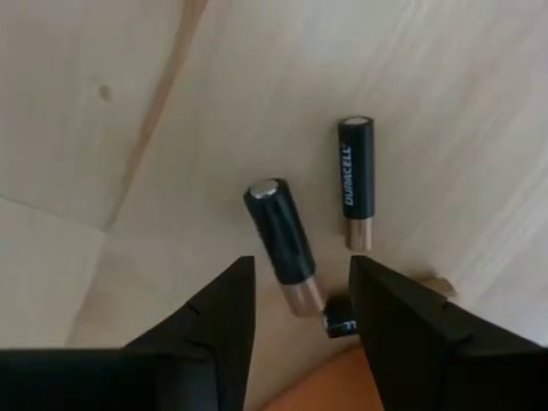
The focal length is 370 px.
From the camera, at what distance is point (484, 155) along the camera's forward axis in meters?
0.12

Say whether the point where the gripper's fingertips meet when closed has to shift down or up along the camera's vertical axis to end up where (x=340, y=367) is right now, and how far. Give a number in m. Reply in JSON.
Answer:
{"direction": "down", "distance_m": 0.047}

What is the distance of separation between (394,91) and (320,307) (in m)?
0.08

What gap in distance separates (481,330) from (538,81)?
0.295 feet

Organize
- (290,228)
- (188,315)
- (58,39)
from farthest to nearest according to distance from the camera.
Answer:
(290,228), (58,39), (188,315)

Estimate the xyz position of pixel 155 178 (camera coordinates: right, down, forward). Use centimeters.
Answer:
(-3.6, -0.8, 11.1)

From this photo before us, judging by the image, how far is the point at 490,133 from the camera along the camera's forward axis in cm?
11.9

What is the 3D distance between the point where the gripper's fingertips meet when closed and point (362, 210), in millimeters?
27

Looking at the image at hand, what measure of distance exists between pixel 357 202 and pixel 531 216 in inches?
2.83

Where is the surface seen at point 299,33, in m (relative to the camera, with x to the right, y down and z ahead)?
(0.007, -0.046, 0.099)

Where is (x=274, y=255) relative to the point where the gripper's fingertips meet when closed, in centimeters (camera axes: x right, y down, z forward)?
(-0.8, -0.3, 0.9)

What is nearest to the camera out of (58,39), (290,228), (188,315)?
(188,315)

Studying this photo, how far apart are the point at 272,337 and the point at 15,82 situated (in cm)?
12.0

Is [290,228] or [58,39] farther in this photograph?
[290,228]

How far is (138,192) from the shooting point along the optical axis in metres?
0.11

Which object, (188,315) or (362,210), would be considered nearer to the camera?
(188,315)

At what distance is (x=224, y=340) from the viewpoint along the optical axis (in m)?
0.07

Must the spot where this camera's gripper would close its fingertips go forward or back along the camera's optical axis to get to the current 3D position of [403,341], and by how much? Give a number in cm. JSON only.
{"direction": "back", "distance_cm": 3.7}

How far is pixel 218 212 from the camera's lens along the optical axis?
0.12 meters

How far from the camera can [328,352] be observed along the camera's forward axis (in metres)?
0.15

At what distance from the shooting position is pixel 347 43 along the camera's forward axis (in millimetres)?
101

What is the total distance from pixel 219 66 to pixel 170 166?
3.2 centimetres

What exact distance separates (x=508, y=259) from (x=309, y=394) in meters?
0.10

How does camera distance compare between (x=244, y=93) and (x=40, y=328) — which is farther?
(x=40, y=328)

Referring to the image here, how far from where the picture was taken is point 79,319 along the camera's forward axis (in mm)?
130

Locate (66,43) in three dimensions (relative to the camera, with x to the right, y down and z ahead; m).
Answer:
(-0.053, -0.041, 0.092)

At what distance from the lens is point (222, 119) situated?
0.347ft
